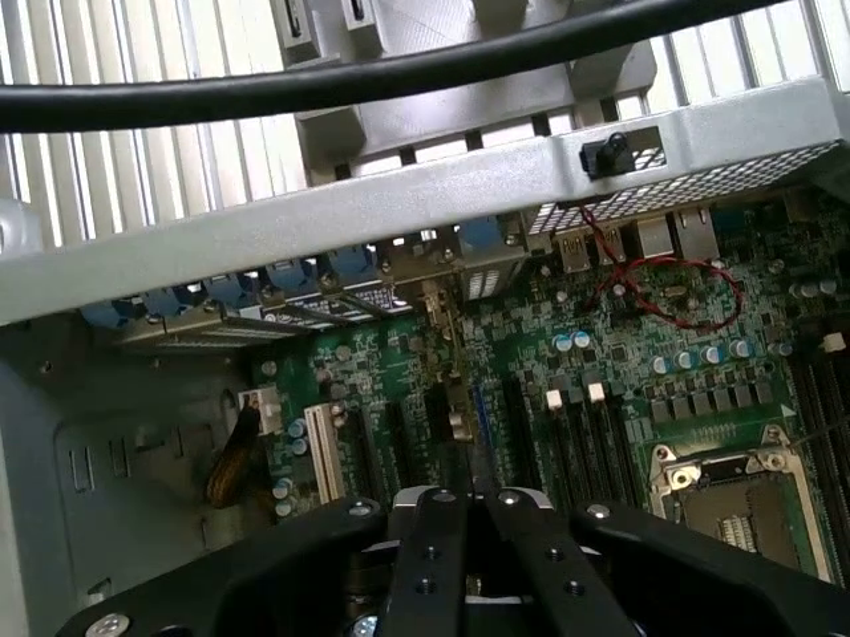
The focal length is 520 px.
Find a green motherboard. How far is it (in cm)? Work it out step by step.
Location: (751, 385)
Edge pixels: (256, 382), (841, 388)
Size in pixels = √((841 - 256)² + (388 - 382)²) = 585 px
Real size ≈ 29.9 cm
Distance from the camera = focal length · real size / size in pixels = 520 · 29.9 / 585 = 26.6 cm
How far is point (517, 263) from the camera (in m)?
0.18
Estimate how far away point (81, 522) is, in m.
0.16
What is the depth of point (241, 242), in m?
0.13
